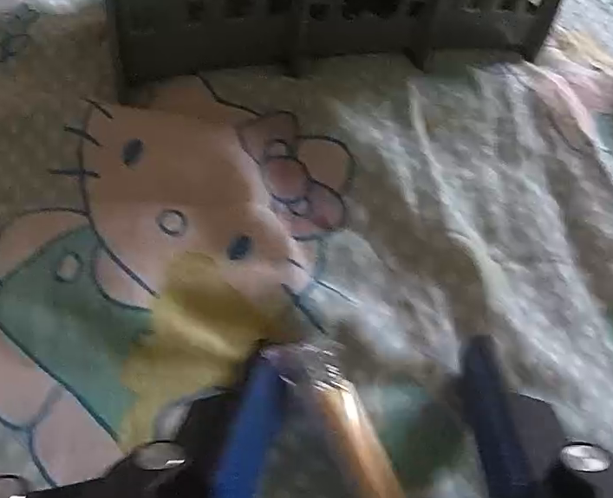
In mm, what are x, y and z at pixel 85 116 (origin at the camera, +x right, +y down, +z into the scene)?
(-68, -39, 149)

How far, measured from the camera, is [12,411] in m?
0.103

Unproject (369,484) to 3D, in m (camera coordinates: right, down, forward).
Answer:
(0.012, 0.048, 0.100)

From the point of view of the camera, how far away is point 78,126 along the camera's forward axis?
146 mm

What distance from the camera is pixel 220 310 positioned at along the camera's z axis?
124 mm

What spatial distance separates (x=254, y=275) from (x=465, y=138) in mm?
84

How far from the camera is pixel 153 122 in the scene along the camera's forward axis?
150 mm

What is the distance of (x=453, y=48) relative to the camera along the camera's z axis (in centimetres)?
19.1

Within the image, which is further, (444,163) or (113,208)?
(444,163)

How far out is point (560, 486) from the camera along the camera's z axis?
6.7cm

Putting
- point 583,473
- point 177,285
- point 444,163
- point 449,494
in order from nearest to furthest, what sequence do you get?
point 583,473
point 449,494
point 177,285
point 444,163

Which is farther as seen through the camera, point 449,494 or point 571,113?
point 571,113

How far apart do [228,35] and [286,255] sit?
0.245 ft

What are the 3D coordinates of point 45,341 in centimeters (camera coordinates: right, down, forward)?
(-6.1, 2.2, 11.3)

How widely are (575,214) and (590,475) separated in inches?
4.29

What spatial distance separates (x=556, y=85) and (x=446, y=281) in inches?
4.11

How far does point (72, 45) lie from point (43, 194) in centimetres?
6.5

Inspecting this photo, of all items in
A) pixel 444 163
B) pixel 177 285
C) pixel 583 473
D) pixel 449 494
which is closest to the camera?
pixel 583 473

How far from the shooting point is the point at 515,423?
84 mm

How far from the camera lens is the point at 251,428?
0.089 metres

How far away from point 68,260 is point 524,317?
0.118m

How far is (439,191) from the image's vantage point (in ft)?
0.495

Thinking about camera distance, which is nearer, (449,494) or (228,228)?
(449,494)
